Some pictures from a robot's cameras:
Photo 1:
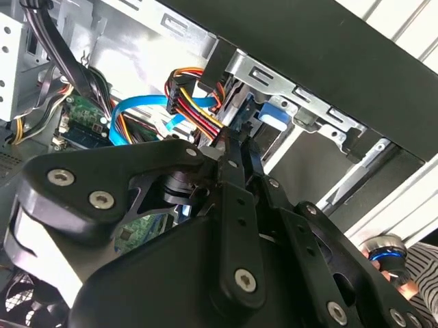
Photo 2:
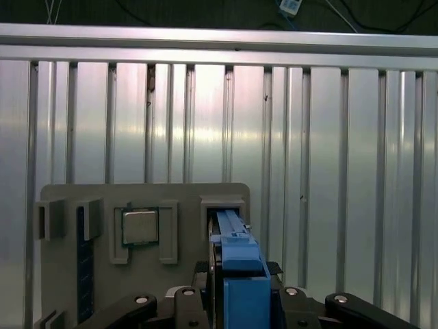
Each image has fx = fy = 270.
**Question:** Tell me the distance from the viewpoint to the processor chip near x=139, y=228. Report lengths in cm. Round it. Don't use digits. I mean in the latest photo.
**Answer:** Twenty-six centimetres

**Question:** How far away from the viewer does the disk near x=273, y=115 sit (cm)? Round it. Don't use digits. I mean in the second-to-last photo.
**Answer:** Fifteen centimetres

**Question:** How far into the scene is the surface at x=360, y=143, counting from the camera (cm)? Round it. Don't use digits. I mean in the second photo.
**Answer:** Twenty-eight centimetres

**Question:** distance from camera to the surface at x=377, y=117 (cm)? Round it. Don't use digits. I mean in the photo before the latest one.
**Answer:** Fourteen centimetres

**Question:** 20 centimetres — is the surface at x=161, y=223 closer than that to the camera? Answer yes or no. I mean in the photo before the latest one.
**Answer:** No

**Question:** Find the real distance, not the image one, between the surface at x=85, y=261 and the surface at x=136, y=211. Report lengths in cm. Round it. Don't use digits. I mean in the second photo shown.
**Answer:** Seven centimetres

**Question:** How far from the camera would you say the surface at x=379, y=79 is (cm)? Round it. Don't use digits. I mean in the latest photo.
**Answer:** Twenty-eight centimetres

